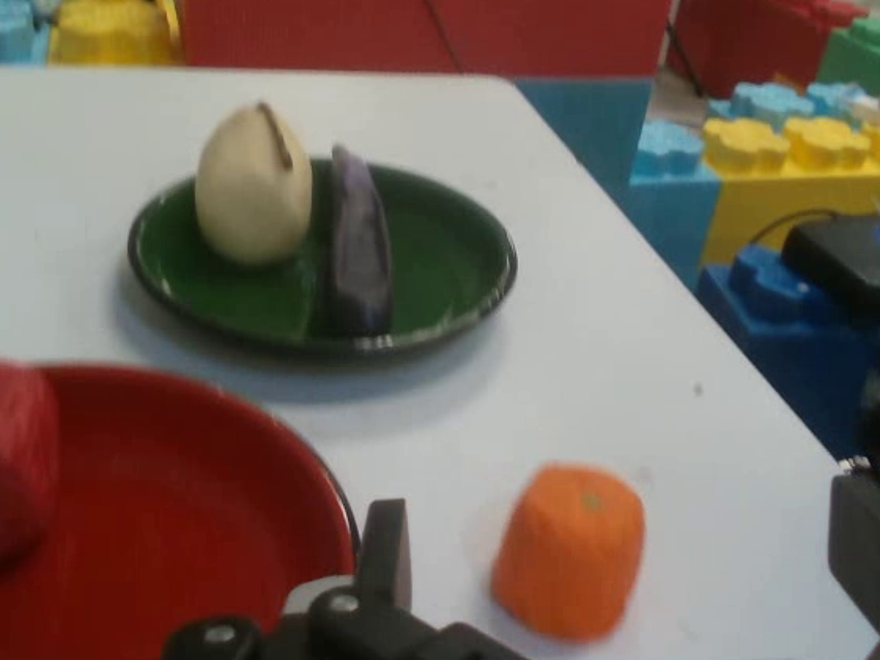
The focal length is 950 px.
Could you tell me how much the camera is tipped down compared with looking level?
Approx. 34 degrees.
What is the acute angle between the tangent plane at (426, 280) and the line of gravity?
Approx. 86 degrees.
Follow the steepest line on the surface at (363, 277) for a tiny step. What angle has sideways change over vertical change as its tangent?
Approx. 88 degrees.
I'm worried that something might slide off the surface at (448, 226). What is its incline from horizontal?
Approx. 43 degrees.
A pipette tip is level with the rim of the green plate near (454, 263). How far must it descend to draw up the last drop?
Approx. 3.1 centimetres.
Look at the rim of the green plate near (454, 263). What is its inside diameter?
Approx. 20.5 centimetres.
